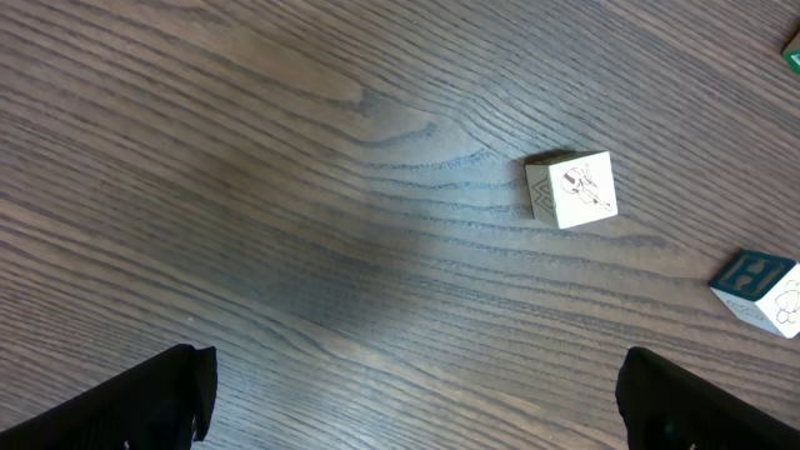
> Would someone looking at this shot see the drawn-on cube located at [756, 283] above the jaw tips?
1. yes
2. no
1
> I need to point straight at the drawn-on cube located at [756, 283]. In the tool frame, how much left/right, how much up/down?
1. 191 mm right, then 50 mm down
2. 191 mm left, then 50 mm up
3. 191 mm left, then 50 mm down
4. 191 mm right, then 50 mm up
1
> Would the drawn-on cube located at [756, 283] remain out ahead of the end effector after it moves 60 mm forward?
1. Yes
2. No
1
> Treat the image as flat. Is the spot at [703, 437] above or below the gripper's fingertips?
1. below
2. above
1
